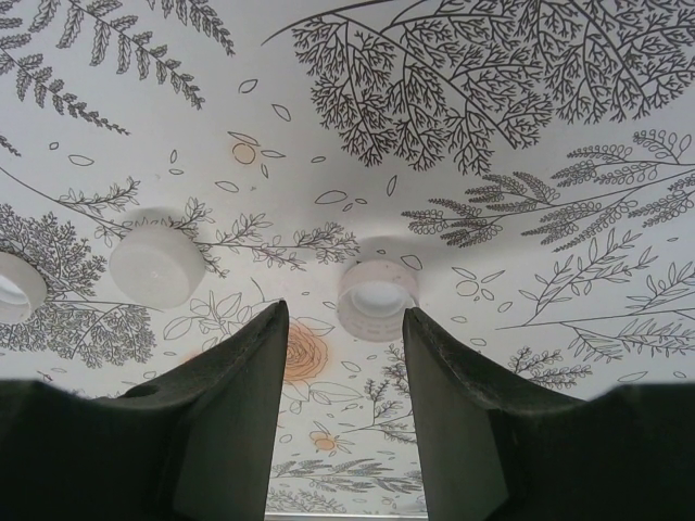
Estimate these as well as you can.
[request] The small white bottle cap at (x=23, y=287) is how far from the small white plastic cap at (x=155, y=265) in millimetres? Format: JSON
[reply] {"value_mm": 66}
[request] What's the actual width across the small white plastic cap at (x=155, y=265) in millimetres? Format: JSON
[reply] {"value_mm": 31}
